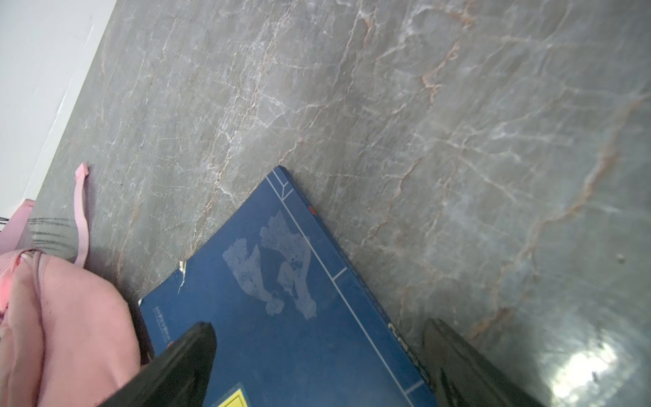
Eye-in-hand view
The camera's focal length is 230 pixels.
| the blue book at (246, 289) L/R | Left. |
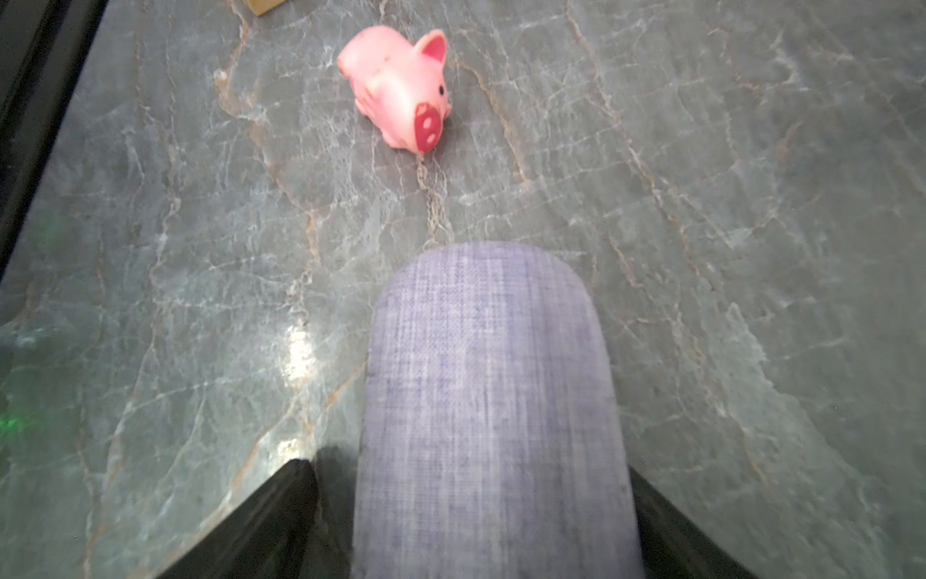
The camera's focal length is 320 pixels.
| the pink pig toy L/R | Left. |
